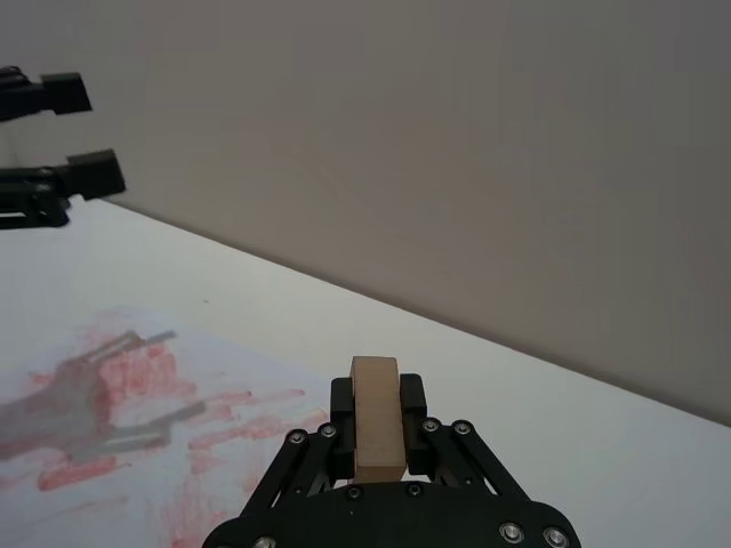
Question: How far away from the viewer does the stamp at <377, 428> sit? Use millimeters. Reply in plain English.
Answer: Its depth is about 152 mm.

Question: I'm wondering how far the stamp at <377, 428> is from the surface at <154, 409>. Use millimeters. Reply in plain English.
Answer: It comes to 222 mm.

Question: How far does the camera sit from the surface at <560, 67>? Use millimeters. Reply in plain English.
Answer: Around 270 mm.

